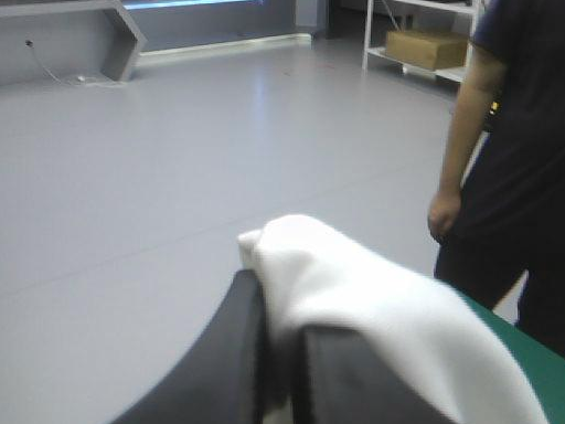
How far is the point at [267, 137] from me, looking through this camera? -> Roughly 12.9 feet.
I wonder if the point at [196, 25] is further away from the camera than the point at [255, 107]. Yes or no? -> Yes.
What's the distance to the point at [230, 203] from the camera position? -> Roughly 10.1 feet.
Which of the point at [546, 181] and the point at [1, 228] is at the greater distance from the camera? -> The point at [1, 228].
Say the depth of the point at [198, 257]. -> Roughly 8.6 feet.
